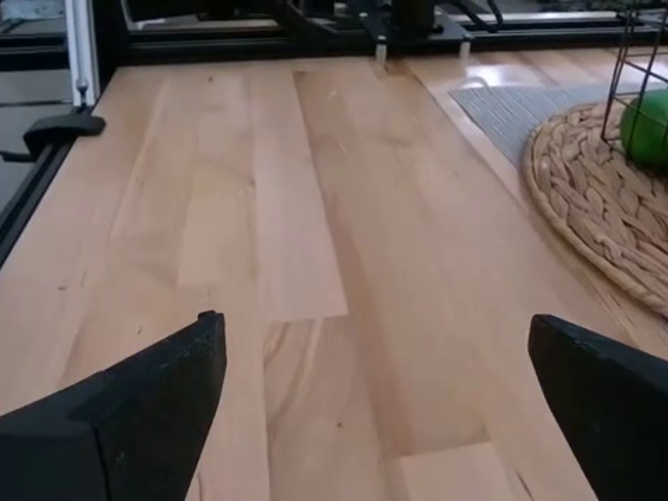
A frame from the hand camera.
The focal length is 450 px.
I need to center on the fruit seen at (660, 152). Shift left or right?
Answer: Right
How far off is the fruit seen at (660, 152) from whoever took this picture?
Answer: 12.4 inches
In the end effector frame, what up/down move lines me up with the fruit seen at (660, 152)?
Answer: 0.5 inches up
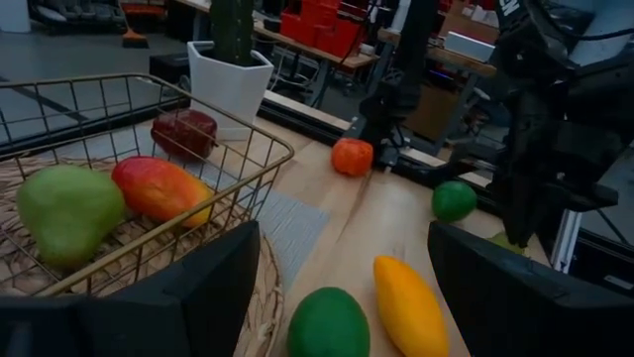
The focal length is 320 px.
How far off is the green fruit seen at (329, 328) from whoever took this picture?
Answer: 9.9 inches
In the end effector frame, what up/down move lines me up with the green fruit seen at (329, 328)?
Answer: 5.5 inches down
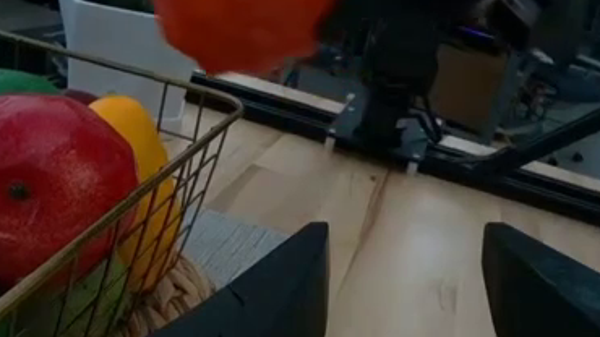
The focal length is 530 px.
How far off is the produce seen at (119, 107) from whoever took this picture?
Answer: 11.8 inches
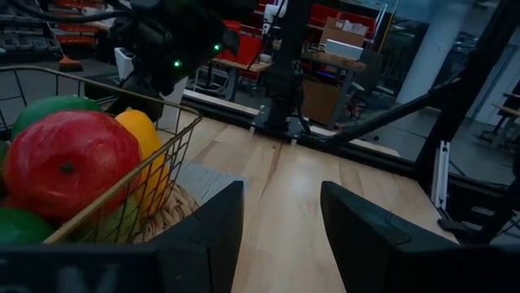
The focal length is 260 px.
How far off is the green fruit seen at (51, 105) from whoever took this picture?
Answer: 8.3 inches
